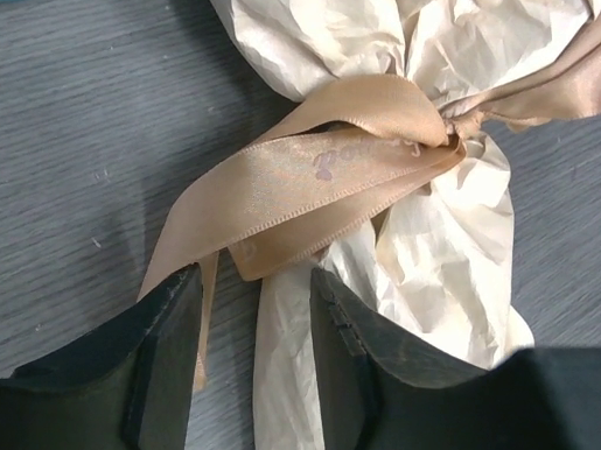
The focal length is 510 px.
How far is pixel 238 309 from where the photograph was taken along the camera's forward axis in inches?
7.53

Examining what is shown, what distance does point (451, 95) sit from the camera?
0.145m

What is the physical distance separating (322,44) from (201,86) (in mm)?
59

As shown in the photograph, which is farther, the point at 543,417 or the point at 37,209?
the point at 37,209

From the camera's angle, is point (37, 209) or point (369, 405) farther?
point (37, 209)

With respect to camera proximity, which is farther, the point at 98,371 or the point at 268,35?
the point at 268,35

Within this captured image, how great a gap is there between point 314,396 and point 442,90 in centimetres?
9.9

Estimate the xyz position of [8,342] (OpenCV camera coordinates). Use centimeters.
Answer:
(-9.2, 3.7, 15.2)

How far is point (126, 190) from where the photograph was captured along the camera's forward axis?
0.166m

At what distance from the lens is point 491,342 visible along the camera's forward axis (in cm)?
15.4

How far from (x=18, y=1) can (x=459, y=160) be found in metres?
0.141

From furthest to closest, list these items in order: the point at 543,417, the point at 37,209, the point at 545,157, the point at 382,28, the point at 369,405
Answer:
the point at 545,157, the point at 37,209, the point at 382,28, the point at 369,405, the point at 543,417

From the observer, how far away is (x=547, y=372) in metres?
0.035

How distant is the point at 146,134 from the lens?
0.168m

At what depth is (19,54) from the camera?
5.76 inches

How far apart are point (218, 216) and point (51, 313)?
0.236 ft

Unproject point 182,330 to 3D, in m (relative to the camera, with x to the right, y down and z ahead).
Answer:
(-0.027, 0.024, 0.112)

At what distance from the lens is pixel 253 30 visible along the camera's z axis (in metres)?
0.137

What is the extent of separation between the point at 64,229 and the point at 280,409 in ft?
0.301

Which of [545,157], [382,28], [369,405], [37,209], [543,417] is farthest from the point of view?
[545,157]

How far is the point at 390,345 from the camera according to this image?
0.296 feet

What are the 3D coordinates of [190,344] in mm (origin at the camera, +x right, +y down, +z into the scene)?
(-27, 30, 123)
